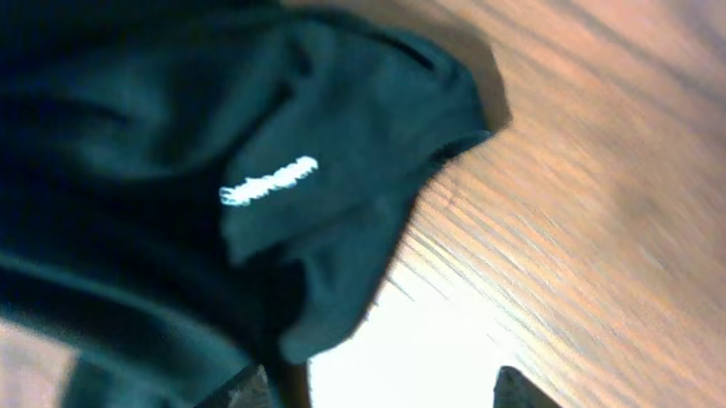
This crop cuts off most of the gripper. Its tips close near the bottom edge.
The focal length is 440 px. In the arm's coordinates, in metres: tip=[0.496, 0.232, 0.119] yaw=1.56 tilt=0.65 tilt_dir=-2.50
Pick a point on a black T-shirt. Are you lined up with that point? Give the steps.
Black T-shirt: pixel (204, 142)
Going straight down, the gripper lands at: (491, 330)
Offset right in the image ≈ -0.163 m
Offset up in the image ≈ 0.105 m
Image right, in the arm's axes = (cos(yaw), sin(yaw)) = (cos(1.56), sin(1.56)) = (0.011, 1.000)
Image up, in the arm's axes = (-sin(yaw), cos(yaw)) = (-1.000, 0.011)
Move = offset right * image right + offset up * image up = -0.163 * (0.011, 1.000) + 0.105 * (-1.000, 0.011) = (-0.107, -0.162) m
Target = tip + move = (0.496, 0.232) + (-0.107, -0.162) = (0.389, 0.070) m
Length of the move = sqrt((-0.107)^2 + (-0.162)^2) = 0.194 m
Lined up (within 0.02 m)? 0.194 >= 0.02, so no
